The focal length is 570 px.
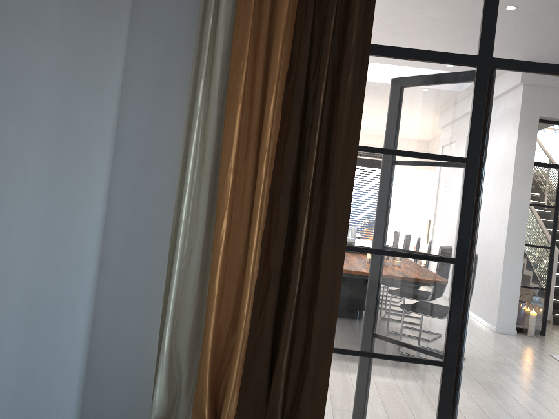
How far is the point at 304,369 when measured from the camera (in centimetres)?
254

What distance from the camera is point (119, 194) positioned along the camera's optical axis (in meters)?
2.74

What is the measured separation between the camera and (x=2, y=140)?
1756 mm

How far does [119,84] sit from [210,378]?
1424 mm

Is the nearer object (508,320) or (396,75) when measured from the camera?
(396,75)

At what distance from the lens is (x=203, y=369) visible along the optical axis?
2.56m

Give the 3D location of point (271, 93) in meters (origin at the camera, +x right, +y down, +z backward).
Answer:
(-0.04, -0.53, -2.58)

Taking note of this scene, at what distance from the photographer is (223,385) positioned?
265 centimetres

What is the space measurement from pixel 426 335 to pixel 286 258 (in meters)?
0.87

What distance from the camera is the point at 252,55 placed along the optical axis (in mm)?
2650

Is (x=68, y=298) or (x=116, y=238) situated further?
(x=116, y=238)

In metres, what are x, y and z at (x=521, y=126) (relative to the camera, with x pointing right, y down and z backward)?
(2.98, -1.02, -6.96)

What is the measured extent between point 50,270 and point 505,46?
7.80ft

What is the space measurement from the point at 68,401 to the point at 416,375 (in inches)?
65.3

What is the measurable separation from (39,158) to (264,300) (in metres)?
1.14

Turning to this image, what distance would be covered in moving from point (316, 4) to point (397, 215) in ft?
3.64

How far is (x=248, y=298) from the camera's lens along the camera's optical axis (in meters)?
2.57

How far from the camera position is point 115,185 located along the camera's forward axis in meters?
2.74

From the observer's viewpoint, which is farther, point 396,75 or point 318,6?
point 396,75

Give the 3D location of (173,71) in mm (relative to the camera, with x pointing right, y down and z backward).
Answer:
(-507, -662, -2725)

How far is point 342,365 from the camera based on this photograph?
2.92 m

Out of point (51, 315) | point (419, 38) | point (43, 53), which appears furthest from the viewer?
point (419, 38)

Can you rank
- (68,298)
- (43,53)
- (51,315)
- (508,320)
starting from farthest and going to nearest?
(508,320) → (68,298) → (51,315) → (43,53)
